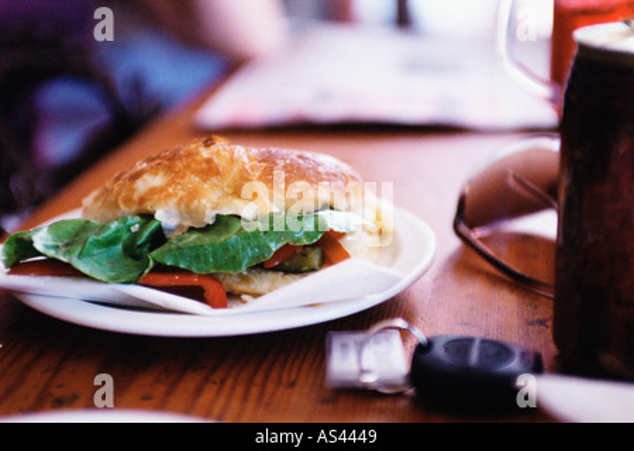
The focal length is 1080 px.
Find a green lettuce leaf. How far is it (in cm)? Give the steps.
Pixel: (241, 241)
Edges: (152, 258), (343, 221)
Apparent size = √((343 - 152)² + (258 - 221)²) = 195 px
Actual size ≈ 7.6 cm
Distance = focal length × actual size / apparent size = 1080 × 7.6 / 195 = 42.1 cm
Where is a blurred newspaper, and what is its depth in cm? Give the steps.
Pixel: (374, 85)
Edges: (224, 85), (548, 104)
Apparent size = √((548 - 224)² + (104 - 85)²) = 325 px
Actual size ≈ 25.8 cm
Distance = focal length × actual size / apparent size = 1080 × 25.8 / 325 = 85.7 cm
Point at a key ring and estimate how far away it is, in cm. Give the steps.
Pixel: (372, 375)
Edges: (372, 388), (399, 319)
Apparent size = √((399 - 372)² + (388 - 319)²) = 74 px
Actual size ≈ 2.5 cm
Distance = focal length × actual size / apparent size = 1080 × 2.5 / 74 = 36.5 cm
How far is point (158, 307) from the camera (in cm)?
40.7
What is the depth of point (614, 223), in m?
0.347
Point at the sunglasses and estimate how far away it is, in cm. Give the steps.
Pixel: (510, 199)
Edges: (488, 261), (534, 136)
Apparent size = √((534 - 488)² + (261 - 136)²) = 133 px
Actual size ≈ 6.4 cm
Distance = focal length × actual size / apparent size = 1080 × 6.4 / 133 = 52.0 cm
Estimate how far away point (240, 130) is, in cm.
76.3
